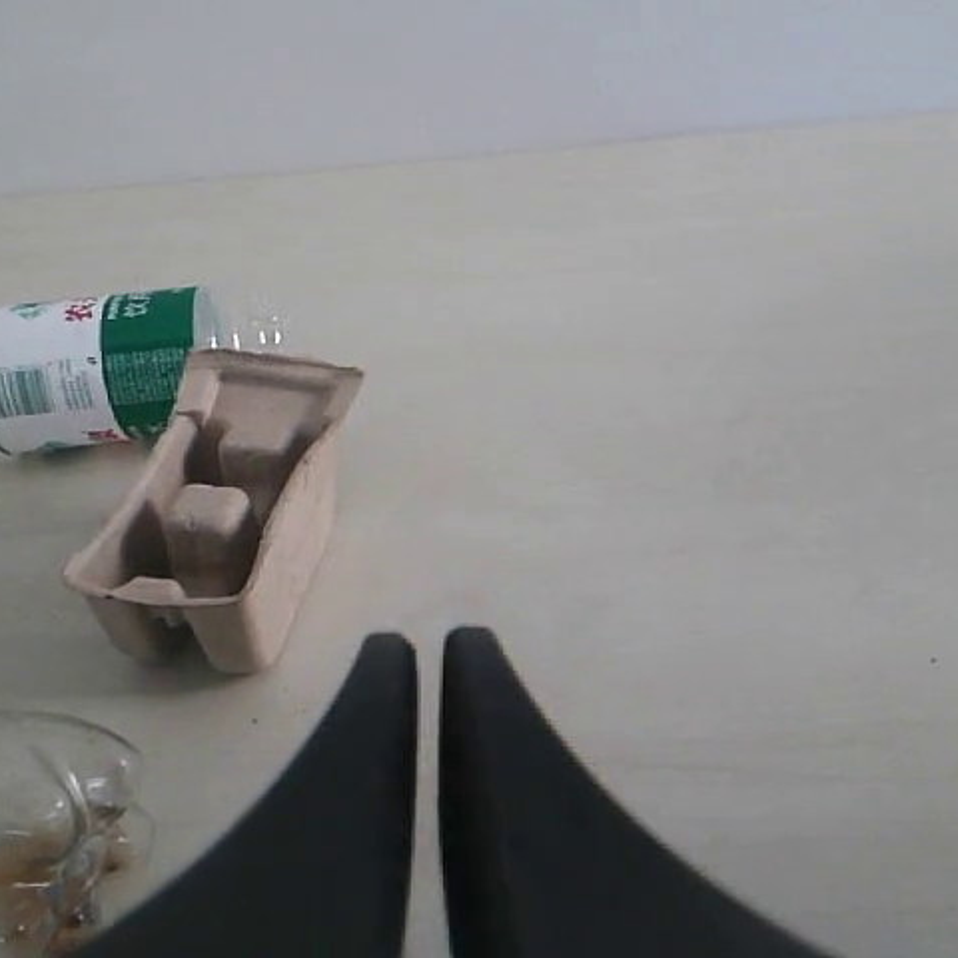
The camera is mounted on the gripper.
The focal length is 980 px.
fingertip-to-grey-beige moulded pulp tray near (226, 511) distance	22 cm
the white-green label forward distance from tips along the gripper's axis	29 cm
lateral correction for the white-green label	left
